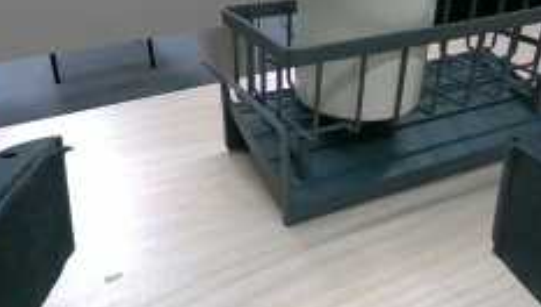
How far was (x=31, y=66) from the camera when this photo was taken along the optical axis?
224.0 cm

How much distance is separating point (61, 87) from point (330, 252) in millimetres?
2005

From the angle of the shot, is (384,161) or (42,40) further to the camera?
(42,40)

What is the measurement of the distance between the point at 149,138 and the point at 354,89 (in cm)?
17.0

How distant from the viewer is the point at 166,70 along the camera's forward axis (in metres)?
2.195

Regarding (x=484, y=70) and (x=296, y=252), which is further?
(x=484, y=70)

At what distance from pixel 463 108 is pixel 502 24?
0.262 feet

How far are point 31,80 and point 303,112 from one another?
81.79 inches

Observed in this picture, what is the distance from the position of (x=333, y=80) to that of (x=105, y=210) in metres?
0.156

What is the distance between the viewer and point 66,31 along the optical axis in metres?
1.428

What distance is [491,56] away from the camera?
1.309ft

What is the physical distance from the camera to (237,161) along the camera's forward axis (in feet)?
1.159

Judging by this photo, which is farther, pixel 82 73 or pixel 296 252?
pixel 82 73

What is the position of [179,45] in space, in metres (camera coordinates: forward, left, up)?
(2.480, 0.455, 0.542)

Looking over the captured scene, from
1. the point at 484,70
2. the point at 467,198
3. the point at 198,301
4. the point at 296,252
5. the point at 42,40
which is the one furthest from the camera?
the point at 42,40

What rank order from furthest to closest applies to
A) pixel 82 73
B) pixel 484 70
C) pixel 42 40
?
pixel 82 73 → pixel 42 40 → pixel 484 70

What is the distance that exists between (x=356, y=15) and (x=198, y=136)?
168 millimetres

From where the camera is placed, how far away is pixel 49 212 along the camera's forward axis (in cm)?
8.7

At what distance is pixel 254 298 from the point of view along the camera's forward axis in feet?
0.804

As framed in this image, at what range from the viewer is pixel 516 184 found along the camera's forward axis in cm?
9.5

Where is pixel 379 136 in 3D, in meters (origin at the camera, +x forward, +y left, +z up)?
(0.333, -0.071, 0.012)

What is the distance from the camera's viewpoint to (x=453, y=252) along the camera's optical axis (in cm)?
27.4

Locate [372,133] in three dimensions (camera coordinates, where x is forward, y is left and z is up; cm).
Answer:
(33.4, -6.6, 1.3)
